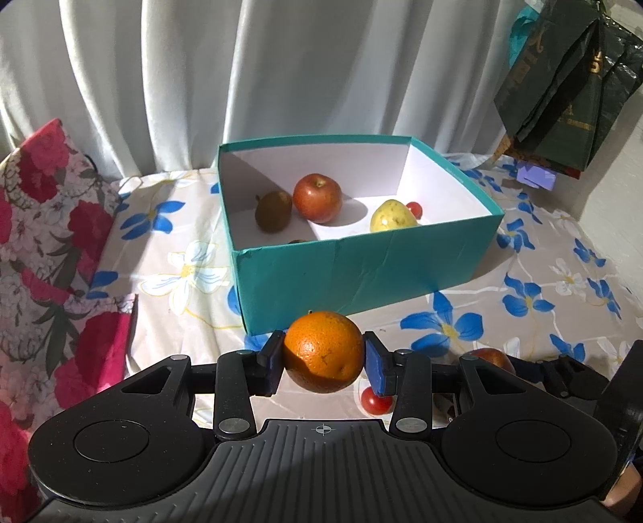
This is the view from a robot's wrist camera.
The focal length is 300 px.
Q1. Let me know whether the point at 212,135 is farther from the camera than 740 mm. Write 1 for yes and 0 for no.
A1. 0

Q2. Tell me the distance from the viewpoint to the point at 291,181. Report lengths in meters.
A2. around 0.407 m

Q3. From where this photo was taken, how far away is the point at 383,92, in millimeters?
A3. around 500 mm

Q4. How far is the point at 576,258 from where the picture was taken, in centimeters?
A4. around 43.3 cm

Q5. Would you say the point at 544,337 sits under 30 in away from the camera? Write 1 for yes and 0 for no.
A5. 1

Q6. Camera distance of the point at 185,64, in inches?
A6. around 13.7 in

